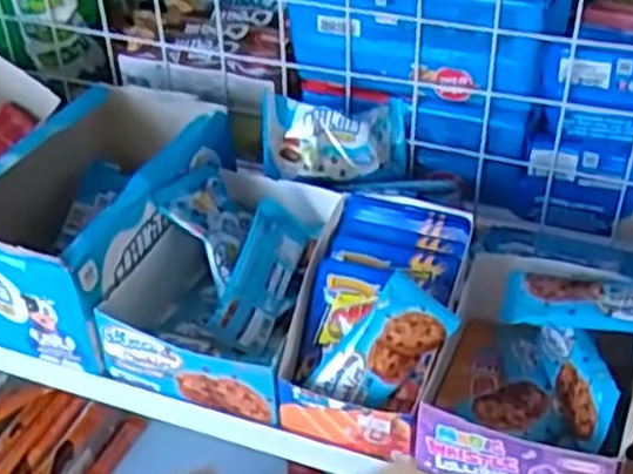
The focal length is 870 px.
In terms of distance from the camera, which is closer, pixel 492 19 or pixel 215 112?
pixel 492 19

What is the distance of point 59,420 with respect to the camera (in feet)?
3.52

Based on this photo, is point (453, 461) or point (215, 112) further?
point (215, 112)

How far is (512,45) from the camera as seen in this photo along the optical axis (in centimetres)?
69.2

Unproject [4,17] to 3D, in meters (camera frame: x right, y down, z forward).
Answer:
(-0.304, -0.214, 0.854)

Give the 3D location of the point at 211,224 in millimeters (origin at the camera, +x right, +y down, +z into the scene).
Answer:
(-81, -10, 680)

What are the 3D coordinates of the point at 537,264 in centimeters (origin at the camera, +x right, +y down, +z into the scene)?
(16.1, 2.0, 63.6)

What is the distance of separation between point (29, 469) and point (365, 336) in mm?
612

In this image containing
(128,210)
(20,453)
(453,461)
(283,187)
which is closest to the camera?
(453,461)

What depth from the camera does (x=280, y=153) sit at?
2.357 feet

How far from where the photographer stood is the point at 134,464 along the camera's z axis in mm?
1077

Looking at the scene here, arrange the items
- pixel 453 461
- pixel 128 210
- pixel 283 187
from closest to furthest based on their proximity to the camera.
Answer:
pixel 453 461, pixel 128 210, pixel 283 187

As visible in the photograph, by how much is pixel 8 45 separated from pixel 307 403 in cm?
52.5

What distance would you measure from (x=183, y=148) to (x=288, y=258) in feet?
0.40

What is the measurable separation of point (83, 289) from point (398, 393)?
8.84 inches

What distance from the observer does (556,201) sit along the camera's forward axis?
0.76 metres

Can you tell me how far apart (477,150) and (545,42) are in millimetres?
113

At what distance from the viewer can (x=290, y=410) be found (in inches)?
23.10

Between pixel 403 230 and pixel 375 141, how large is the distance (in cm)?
15.3

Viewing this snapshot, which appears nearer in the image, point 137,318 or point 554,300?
point 554,300

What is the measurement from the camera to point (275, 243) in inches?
26.87

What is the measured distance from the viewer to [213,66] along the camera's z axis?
814 millimetres

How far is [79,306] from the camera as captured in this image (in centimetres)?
60.5
